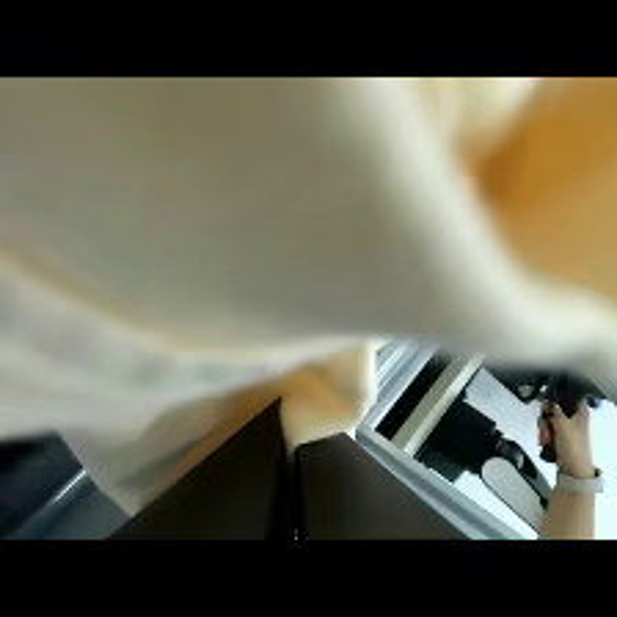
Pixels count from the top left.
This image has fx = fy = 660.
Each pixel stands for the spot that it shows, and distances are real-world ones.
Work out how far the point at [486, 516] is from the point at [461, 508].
1.4 cm
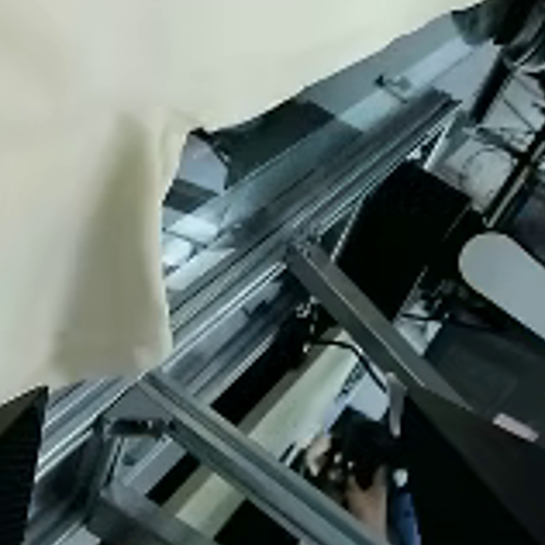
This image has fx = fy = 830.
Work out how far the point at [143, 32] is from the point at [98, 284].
11.2 cm
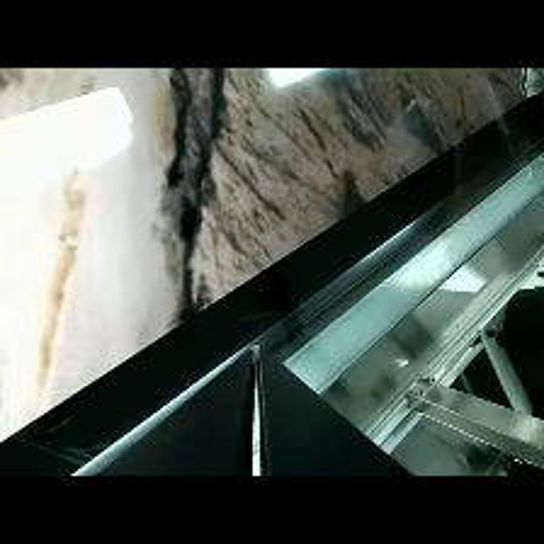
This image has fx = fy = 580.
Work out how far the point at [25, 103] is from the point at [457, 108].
47.2 cm
